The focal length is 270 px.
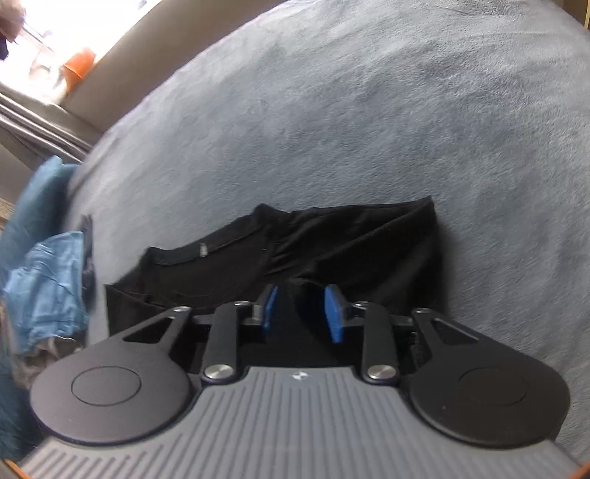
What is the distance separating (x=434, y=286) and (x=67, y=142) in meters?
1.738

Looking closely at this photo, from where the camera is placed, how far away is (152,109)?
1.876ft

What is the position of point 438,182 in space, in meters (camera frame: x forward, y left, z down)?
(0.239, -0.134, -0.044)

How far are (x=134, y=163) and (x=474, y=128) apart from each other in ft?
1.949

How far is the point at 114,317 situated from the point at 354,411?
431 mm

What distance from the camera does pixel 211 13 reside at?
0.923 metres

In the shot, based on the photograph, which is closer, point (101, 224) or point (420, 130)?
point (420, 130)

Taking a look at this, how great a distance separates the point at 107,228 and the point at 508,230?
0.625 metres

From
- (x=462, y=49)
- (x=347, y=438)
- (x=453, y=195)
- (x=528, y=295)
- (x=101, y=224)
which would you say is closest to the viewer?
(x=347, y=438)

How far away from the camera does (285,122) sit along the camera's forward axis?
348mm

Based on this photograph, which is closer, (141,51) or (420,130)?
(420,130)

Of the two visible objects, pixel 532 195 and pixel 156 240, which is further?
pixel 156 240

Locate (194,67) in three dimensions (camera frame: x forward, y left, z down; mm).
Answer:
(566, 253, -395)

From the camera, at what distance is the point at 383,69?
0.319m

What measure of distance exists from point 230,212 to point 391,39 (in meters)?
0.352

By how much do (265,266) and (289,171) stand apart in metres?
0.115

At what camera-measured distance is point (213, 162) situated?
1.242 ft

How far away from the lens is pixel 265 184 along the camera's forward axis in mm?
321

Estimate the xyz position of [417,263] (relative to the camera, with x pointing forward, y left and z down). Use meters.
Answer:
(0.187, -0.087, 0.025)

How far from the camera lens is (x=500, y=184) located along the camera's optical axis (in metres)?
0.212

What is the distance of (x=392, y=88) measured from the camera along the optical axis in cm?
30.1

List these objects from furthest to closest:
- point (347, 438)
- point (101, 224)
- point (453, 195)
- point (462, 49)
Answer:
point (101, 224) → point (462, 49) → point (453, 195) → point (347, 438)

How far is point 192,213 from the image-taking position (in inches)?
14.06
